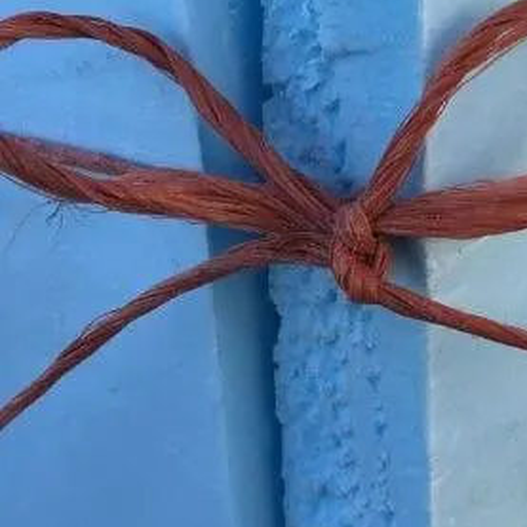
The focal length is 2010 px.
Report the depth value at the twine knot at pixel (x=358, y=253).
52.6 centimeters
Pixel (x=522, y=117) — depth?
54.9 centimeters
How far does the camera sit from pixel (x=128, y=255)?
58.4 centimeters
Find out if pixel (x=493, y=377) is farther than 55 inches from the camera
No
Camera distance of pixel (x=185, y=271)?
56.0 centimeters
